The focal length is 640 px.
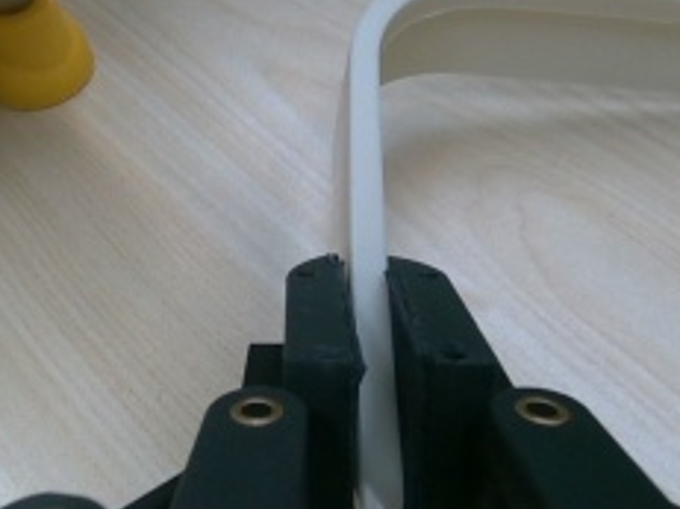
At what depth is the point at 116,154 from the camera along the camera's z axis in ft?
0.60

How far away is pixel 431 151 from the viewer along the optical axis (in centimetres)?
18.5

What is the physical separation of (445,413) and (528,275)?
0.10 meters

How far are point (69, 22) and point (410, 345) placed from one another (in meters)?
0.17

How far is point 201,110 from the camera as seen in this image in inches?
7.59

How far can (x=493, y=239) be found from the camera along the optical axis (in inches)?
6.72

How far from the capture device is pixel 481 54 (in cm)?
18.3

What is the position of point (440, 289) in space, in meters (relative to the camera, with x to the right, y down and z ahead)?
(0.014, 0.005, 0.093)

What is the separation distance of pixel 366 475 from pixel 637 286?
109 millimetres

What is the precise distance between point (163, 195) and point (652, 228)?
13.2 centimetres

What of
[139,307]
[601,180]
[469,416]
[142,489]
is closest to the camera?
[469,416]

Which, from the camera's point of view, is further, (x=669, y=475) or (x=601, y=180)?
(x=601, y=180)

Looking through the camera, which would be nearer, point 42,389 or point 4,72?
point 42,389

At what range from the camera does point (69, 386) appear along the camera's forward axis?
147 millimetres

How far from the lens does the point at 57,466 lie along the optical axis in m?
0.14

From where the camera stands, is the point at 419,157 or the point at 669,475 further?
the point at 419,157

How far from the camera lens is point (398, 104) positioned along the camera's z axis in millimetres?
195

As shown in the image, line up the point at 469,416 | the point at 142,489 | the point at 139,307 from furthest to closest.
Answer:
the point at 139,307 → the point at 142,489 → the point at 469,416

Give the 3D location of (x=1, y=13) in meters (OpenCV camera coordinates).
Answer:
(-0.096, -0.069, 0.177)

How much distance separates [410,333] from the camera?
8.1 centimetres

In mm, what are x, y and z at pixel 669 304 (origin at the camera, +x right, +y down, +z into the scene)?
(81, 12, 162)

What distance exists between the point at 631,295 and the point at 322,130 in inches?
3.72

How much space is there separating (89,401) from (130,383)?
1.0 cm
